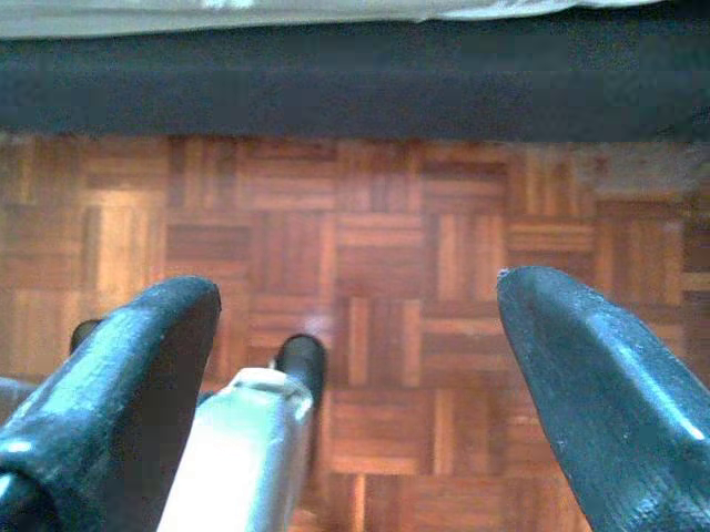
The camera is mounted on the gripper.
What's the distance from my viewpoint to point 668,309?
65.8 centimeters or so.

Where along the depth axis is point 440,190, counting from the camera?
66.8 centimeters, roughly.

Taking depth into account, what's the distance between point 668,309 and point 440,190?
They're about 38.9 centimeters apart.

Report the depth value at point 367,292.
66.7 centimeters, roughly.

